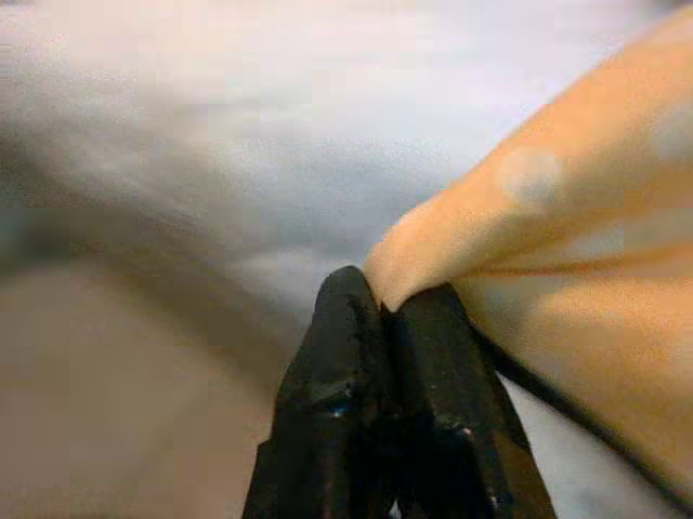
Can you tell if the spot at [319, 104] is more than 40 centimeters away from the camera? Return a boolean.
False
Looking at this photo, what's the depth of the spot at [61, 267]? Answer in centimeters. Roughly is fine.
88 centimeters.
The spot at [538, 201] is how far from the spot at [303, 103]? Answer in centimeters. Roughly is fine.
24 centimeters.
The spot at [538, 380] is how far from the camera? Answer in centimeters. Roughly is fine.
8 centimeters.
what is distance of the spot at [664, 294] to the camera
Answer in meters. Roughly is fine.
0.08 meters.
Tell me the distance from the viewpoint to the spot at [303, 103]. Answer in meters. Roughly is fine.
0.28 meters.
